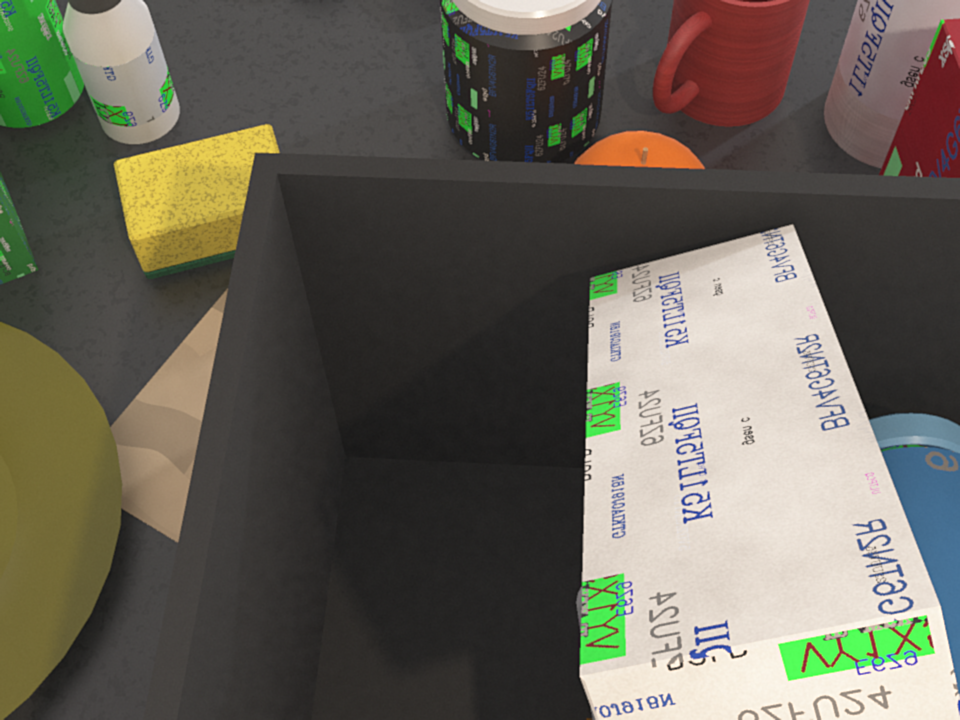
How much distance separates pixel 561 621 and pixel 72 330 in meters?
0.30

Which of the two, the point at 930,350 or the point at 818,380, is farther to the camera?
the point at 930,350

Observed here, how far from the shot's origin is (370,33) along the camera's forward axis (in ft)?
2.52

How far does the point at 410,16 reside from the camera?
0.78 meters

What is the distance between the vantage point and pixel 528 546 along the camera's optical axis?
1.944 ft

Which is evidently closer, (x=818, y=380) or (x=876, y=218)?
(x=818, y=380)

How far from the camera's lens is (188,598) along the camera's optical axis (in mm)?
354

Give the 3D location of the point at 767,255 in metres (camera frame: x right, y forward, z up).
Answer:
(0.093, 0.410, 0.034)

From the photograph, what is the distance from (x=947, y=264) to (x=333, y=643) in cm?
30.8

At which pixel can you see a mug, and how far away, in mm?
(728, 58), 682 mm

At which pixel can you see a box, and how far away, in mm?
[743,507], 288 mm

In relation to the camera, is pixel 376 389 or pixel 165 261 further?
pixel 165 261

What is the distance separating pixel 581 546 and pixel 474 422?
0.257ft

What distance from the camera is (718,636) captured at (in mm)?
251

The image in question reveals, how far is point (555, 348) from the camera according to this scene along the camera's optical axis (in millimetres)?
519

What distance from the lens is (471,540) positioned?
1.950 feet

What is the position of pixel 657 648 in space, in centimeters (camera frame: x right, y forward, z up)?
(3.6, 25.4, -5.8)

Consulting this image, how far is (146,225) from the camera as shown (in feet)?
2.13

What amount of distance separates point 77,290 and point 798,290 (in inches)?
16.92
